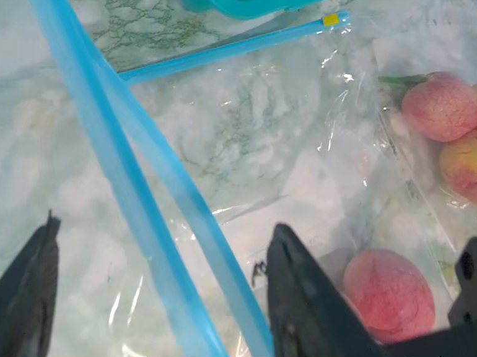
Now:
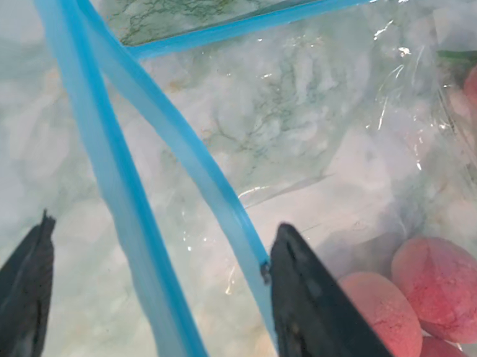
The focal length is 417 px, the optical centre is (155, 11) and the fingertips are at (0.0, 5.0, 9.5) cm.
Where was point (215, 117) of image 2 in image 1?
[180, 143]
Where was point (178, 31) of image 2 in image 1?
[143, 63]
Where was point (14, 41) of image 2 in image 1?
out of view
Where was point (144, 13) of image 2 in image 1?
[112, 47]
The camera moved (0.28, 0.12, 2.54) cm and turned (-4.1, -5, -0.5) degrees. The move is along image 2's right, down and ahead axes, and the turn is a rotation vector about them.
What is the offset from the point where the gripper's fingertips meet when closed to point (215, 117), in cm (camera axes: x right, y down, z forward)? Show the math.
In image 1: (180, 143)
Lens distortion: small
Corrected for the turn = (180, 143) rotated by (4.1, 5, 0.5) degrees = (215, 112)
Parallax in y = 112 - 117 = -5 px, too small to triangulate
Depth by eye ≈ 33.9 cm
Right of the camera ≈ 4.9 cm
Down from the camera ≈ 8.1 cm
From the fingertips = (right, down, depth) - fingertips = (4.9, 8.1, 33.9) - (0.0, 5.0, 9.5) = (4.9, 3.1, 24.4) cm
Between the fingers? no
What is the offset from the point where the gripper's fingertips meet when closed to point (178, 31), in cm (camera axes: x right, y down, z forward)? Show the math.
In image 1: (143, 63)
Lens distortion: small
Corrected for the turn = (143, 63) rotated by (4.1, 5, 0.5) degrees = (179, 33)
Parallax in y = 33 - 31 = 2 px, too small to triangulate
Depth by eye ≈ 35.0 cm
Right of the camera ≈ 1.9 cm
Down from the camera ≈ 1.5 cm
From the fingertips = (right, down, depth) - fingertips = (1.9, 1.5, 35.0) - (0.0, 5.0, 9.5) = (1.9, -3.5, 25.5) cm
Between the fingers? no
